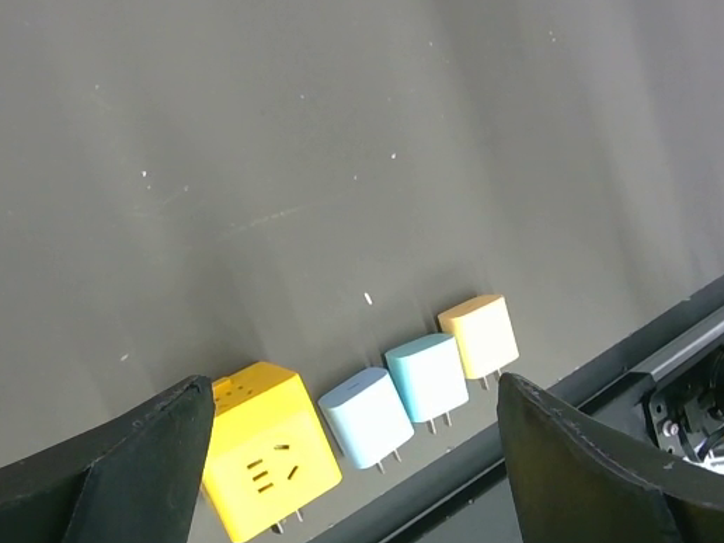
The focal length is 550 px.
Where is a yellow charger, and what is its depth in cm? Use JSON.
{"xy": [268, 463], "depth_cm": 24.8}
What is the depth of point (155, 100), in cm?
27.7
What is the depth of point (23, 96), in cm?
25.1
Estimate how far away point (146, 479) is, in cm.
10.2
